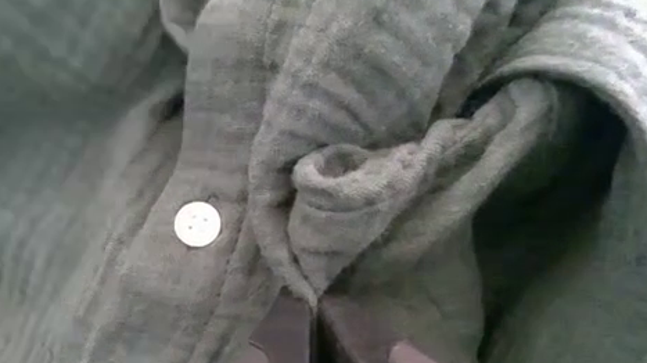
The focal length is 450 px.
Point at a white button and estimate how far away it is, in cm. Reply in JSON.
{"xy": [197, 225], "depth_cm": 10.9}
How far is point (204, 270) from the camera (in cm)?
10.6
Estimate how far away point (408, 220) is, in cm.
9.2
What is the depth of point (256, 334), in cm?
7.7
